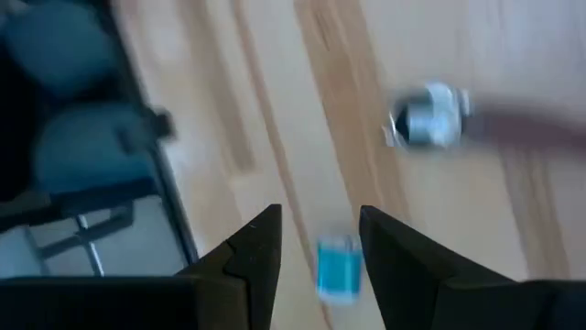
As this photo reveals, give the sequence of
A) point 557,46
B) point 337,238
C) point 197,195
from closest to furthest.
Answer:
point 557,46 → point 337,238 → point 197,195

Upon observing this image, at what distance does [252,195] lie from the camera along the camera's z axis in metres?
0.228

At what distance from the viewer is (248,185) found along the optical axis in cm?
22.8

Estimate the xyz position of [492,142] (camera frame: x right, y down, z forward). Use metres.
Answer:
(0.111, -0.014, 0.166)

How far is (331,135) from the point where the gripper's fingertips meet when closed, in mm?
100

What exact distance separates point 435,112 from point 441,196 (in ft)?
0.170

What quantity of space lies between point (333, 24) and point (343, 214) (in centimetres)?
12.5

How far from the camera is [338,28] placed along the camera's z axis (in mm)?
188

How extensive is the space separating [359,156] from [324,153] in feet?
0.077

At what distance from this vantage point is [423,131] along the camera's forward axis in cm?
16.9

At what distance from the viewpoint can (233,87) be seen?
0.220 m

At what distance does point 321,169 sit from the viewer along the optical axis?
0.675 ft

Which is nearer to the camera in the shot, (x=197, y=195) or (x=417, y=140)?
(x=417, y=140)

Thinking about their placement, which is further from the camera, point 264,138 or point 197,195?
point 197,195

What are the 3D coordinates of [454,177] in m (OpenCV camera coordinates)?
(0.096, 0.006, 0.177)

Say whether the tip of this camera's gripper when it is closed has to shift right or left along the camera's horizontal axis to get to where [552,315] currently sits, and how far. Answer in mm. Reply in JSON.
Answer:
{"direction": "right", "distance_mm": 21}

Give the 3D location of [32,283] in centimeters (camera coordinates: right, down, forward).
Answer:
(-3.1, 1.4, 3.6)

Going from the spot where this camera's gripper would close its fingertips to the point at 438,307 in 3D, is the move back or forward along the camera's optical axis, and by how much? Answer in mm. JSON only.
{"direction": "back", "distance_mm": 50}

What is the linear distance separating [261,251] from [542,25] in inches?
7.23

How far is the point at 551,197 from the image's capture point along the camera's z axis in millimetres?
162

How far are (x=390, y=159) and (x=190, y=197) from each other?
16.2cm

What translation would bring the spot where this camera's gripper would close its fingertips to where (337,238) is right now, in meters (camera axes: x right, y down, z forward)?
(0.020, 0.031, 0.100)

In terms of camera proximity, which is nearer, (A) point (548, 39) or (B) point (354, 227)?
(A) point (548, 39)

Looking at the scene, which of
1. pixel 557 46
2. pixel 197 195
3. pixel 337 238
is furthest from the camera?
pixel 197 195

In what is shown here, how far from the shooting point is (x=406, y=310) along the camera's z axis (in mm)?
72

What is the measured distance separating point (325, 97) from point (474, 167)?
0.099 m

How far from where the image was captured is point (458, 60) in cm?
16.8
